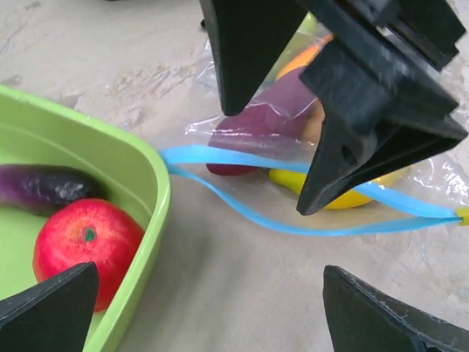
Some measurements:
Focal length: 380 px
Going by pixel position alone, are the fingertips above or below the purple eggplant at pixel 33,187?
Below
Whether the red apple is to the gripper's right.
Nope
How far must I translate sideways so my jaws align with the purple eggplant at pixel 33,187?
Left: 14.7 cm
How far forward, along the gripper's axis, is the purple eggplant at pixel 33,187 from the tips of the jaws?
~13.1 cm
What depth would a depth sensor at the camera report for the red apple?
~23.7 cm
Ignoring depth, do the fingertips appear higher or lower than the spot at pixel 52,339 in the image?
Higher
